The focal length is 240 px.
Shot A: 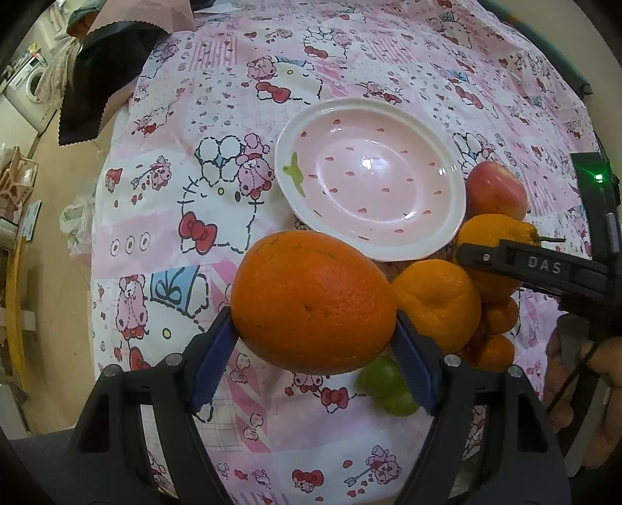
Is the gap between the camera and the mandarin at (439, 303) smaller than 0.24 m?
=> Yes.
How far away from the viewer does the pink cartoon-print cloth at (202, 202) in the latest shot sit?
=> ~0.209 m.
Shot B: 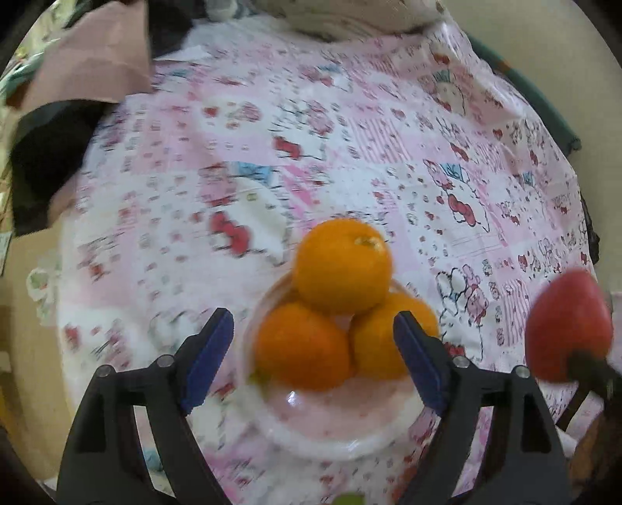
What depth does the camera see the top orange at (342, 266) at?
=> ~0.166 m.
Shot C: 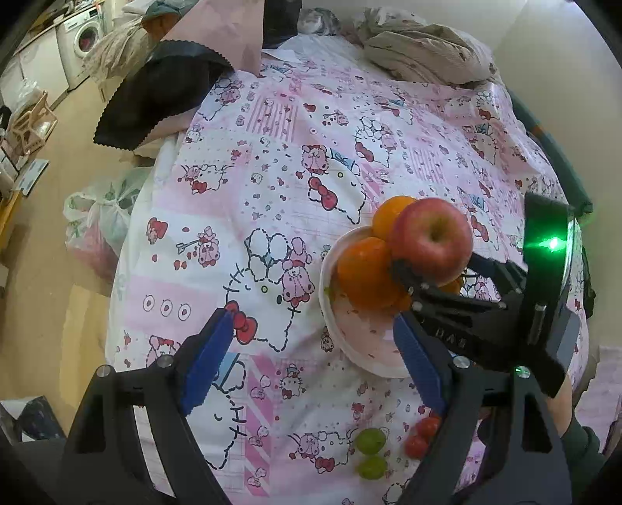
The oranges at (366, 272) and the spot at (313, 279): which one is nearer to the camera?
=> The oranges at (366, 272).
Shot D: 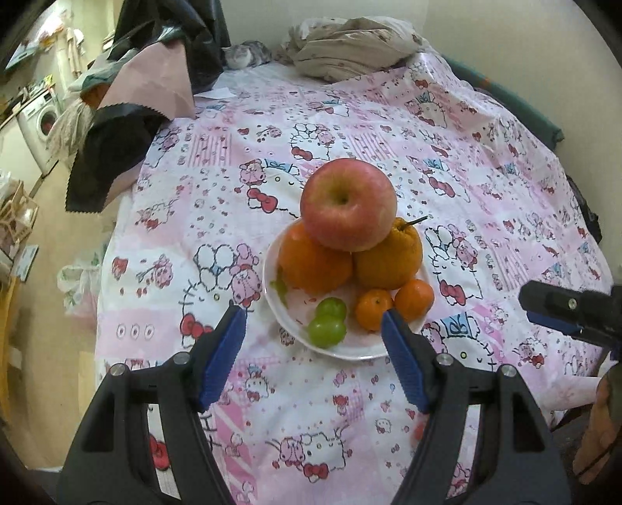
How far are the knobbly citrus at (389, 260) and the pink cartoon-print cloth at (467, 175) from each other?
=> ~0.389 m.
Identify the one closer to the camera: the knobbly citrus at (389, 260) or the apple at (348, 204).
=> The apple.
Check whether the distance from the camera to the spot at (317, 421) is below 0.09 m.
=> No.
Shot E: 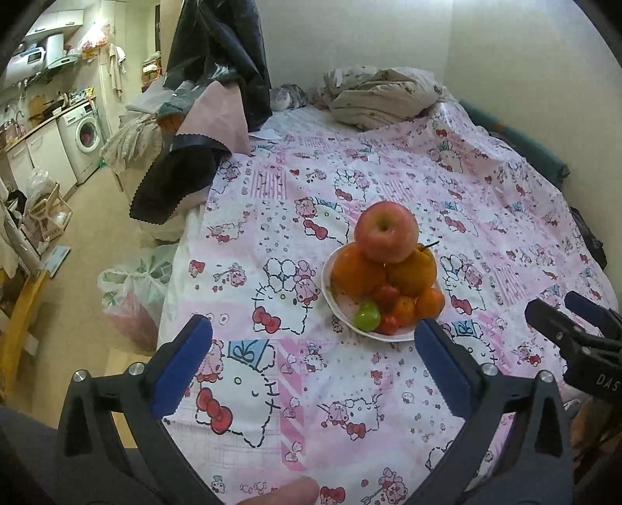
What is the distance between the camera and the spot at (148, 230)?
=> ~0.887 m.
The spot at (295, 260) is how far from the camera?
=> ~0.397 m.
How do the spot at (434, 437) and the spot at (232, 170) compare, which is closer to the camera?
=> The spot at (434, 437).
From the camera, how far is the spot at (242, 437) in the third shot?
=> ~0.176 m.
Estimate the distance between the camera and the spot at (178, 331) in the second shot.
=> ~0.192 m.
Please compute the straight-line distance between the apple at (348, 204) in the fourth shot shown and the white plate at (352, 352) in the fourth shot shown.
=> ~0.137 m.
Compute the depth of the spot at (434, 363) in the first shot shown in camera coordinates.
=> ~0.068 m.
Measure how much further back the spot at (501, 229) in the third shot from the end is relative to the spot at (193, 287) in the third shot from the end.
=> ~0.190 m.
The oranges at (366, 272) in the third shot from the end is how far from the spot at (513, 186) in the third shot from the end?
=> ~0.664 m.
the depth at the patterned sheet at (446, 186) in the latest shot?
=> ~0.618 m.
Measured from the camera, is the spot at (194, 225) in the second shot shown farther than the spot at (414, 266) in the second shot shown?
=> No.
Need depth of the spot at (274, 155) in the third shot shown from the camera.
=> ~0.339 m.
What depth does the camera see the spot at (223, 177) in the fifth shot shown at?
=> ~0.526 m.
